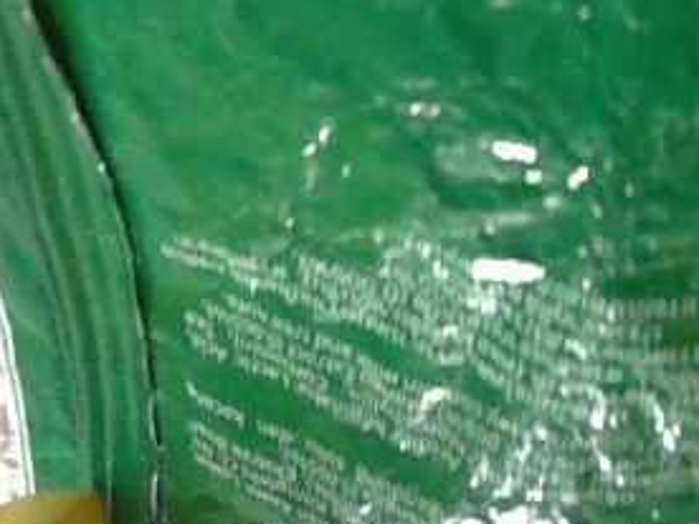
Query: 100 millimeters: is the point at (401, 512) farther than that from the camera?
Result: No.
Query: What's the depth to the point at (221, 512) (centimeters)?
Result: 9.1 centimeters.
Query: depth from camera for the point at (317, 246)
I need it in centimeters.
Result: 6.7 centimeters.
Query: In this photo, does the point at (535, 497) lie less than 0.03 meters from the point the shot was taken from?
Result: No.
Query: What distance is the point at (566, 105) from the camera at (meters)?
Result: 0.053 meters.
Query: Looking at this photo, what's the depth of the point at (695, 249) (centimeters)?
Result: 5.8 centimeters.
